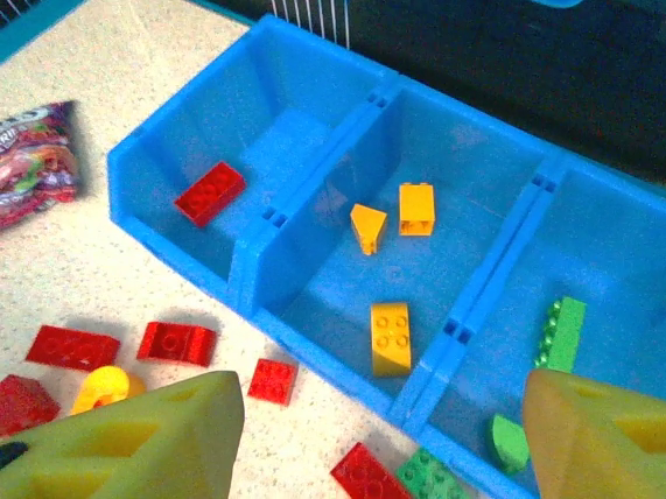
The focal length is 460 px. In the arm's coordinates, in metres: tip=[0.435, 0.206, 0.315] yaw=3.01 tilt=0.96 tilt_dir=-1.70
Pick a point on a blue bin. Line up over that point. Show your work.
Blue bin: at (251, 261)
Spot straight below the gripper: (380, 454)
Offset right in the image ≈ -0.092 m
Offset up in the image ≈ 0.121 m
Image right, in the arm's axes = (cos(yaw), sin(yaw)) = (cos(3.01), sin(3.01)) = (-0.991, 0.131)
Image up, in the arm's axes = (-sin(yaw), cos(yaw)) = (-0.131, -0.991)
Move = offset right * image right + offset up * image up = -0.092 * (-0.991, 0.131) + 0.121 * (-0.131, -0.991) = (0.075, -0.132) m
New position = tip + move = (0.435, 0.206) + (0.075, -0.132) = (0.510, 0.074) m
Distance to move = sqrt(0.075^2 + (-0.132)^2) = 0.152 m
Lined up before the move (within 0.02 m)? 0.152 >= 0.02, so no
